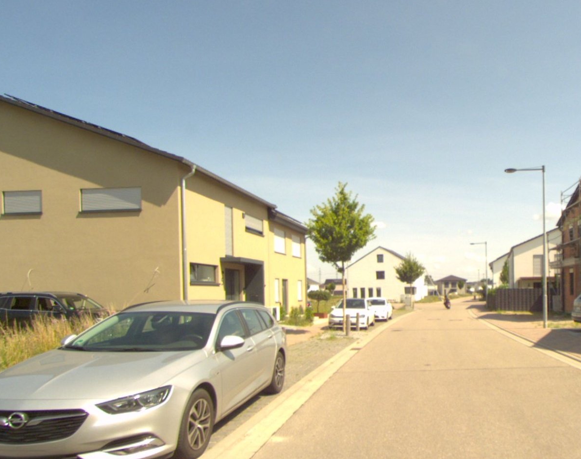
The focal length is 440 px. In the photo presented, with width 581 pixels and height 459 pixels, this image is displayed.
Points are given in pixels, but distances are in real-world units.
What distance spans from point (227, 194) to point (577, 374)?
16495mm

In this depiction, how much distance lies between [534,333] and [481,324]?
605cm

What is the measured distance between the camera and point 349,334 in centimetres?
1623

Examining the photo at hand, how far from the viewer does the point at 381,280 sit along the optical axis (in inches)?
2887

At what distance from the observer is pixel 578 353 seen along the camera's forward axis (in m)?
9.24

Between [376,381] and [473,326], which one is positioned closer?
[376,381]

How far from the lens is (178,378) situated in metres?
4.43

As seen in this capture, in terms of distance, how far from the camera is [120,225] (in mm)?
17893

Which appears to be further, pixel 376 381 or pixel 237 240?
pixel 237 240

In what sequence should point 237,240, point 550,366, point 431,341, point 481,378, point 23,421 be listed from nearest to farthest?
point 23,421 → point 481,378 → point 550,366 → point 431,341 → point 237,240

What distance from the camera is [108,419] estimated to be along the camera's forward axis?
3704 millimetres

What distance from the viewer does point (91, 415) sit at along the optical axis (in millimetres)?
3716

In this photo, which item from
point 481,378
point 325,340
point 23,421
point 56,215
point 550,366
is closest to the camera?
point 23,421

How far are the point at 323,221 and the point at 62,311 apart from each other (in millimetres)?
8567

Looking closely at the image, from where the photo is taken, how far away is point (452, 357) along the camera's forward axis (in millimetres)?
10393

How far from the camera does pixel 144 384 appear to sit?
4230mm

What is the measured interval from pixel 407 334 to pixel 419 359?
7289mm

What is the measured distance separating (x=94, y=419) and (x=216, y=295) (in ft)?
51.7

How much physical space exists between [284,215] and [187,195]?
32.2ft

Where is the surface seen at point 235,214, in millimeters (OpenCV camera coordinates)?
(-2154, -568, 21581)

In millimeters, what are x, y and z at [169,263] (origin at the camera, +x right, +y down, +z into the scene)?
(-3957, 1322, 17149)

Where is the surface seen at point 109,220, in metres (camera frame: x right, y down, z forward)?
(-6.03, -0.14, 18.06)

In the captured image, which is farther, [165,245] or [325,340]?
[165,245]
